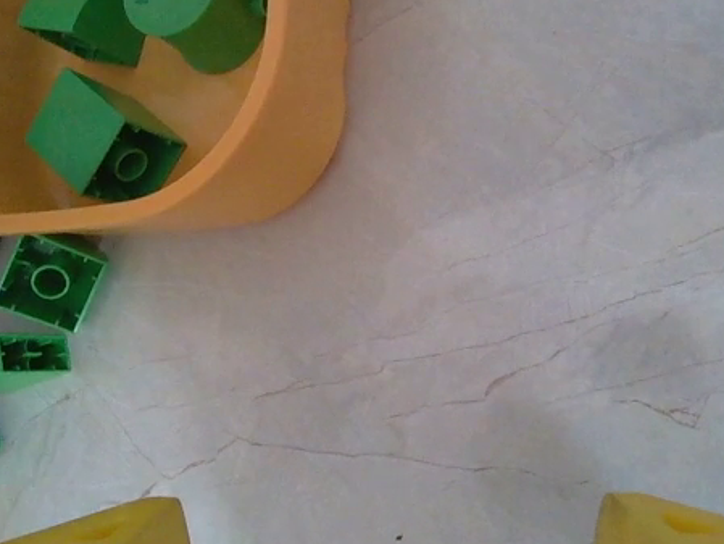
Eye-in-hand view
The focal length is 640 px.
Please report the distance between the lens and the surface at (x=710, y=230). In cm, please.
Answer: 17.3 centimeters
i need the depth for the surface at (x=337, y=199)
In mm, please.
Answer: 220 millimeters
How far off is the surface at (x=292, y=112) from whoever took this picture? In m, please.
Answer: 0.171 meters
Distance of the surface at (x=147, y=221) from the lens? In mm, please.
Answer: 178 millimeters
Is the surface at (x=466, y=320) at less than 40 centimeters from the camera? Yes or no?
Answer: yes
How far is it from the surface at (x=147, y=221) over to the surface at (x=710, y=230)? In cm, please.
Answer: 15.7 centimeters
